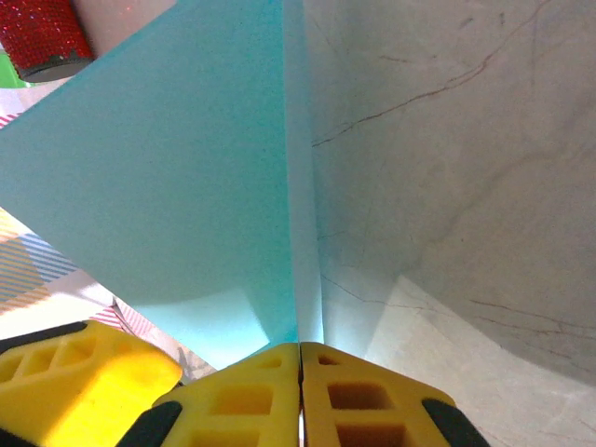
What distance separates the spot at pixel 330,60 from the spot at pixel 30,336?
Options: 4.7 cm | 6.7 cm | 9.6 cm | 13.7 cm
13.7 cm
What distance separates the spot at pixel 253,106 from the spot at pixel 104,326?
Options: 9.4 cm | 18.8 cm
9.4 cm
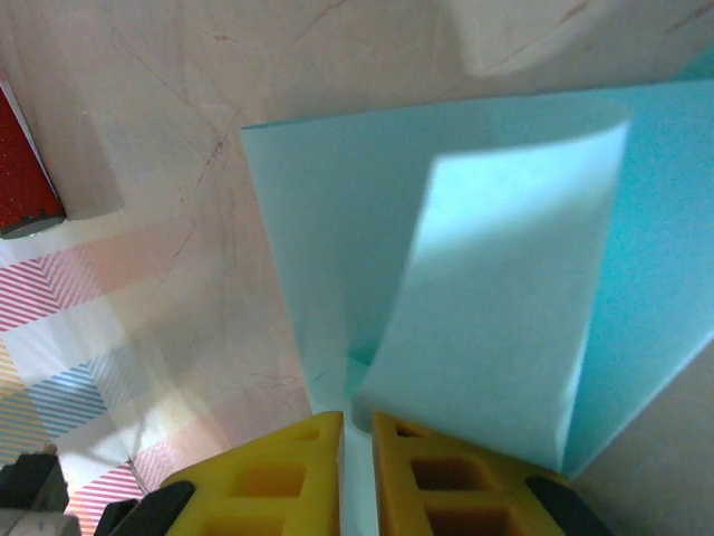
What distance separates the spot at pixel 629,187 from the spot at pixel 162,113?
Options: 87.8 cm | 22.9 cm | 11.7 cm | 44.8 cm
11.7 cm
What distance separates the spot at pixel 227,360 from the spot at pixel 424,467?
Options: 46.6 cm | 21.7 cm | 10.1 cm
10.1 cm
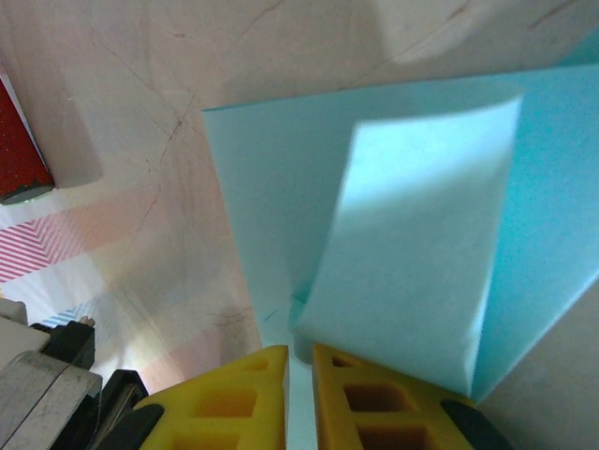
What distance separates the spot at pixel 248,125 from the spot at pixel 127,98?
Options: 3.7 cm | 12.9 cm | 7.0 cm
7.0 cm
What distance separates the spot at pixel 215,226 from the spot at pixel 159,385?
Options: 11.8 cm | 21.1 cm
21.1 cm
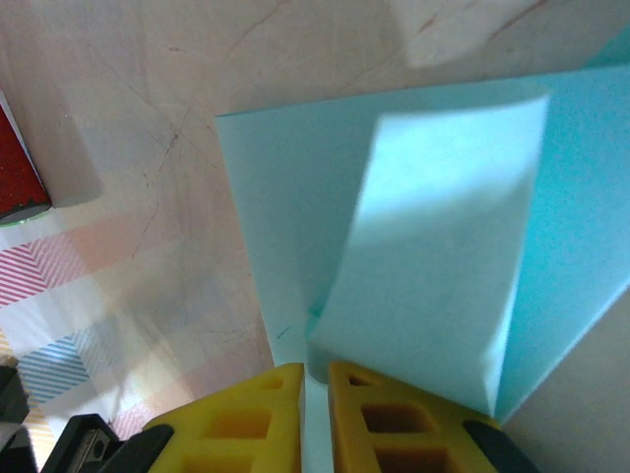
What distance separates the spot at pixel 80,138 from the spot at pixel 213,276?
Options: 11.0 cm | 5.4 cm
11.0 cm
What distance separates the spot at pixel 199,263 from the spot at pixel 190,456?
Options: 15.9 cm | 65.6 cm | 32.3 cm | 7.8 cm
7.8 cm
